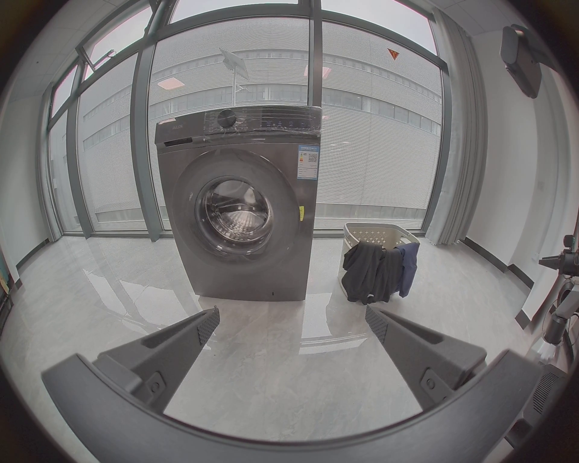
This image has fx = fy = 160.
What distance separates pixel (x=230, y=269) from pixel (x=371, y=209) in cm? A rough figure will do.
around 137 cm
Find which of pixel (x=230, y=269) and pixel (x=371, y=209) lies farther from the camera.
pixel (x=371, y=209)
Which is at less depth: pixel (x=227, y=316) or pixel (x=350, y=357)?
pixel (x=350, y=357)
